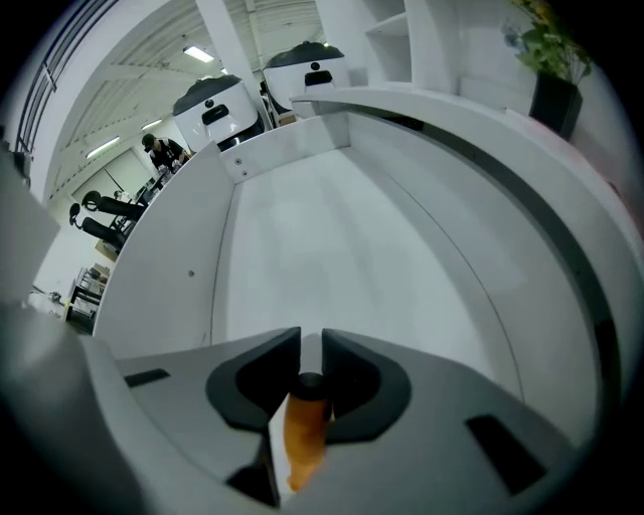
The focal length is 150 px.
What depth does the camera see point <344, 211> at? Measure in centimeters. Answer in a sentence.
Along the camera's viewing axis, point <344, 211> is 19.6 centimeters out.
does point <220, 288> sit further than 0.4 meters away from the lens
No.
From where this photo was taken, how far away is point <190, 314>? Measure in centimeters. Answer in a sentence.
Seen from the camera, point <190, 314> lies at a depth of 12.5 centimeters.
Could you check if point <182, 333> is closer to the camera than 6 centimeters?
No.
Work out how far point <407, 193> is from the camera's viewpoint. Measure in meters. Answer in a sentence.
The distance between the lens and point <407, 193> is 0.190 meters.
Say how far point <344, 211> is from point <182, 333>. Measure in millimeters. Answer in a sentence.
distance from point <344, 211> to point <182, 333> is roughly 228 millimeters
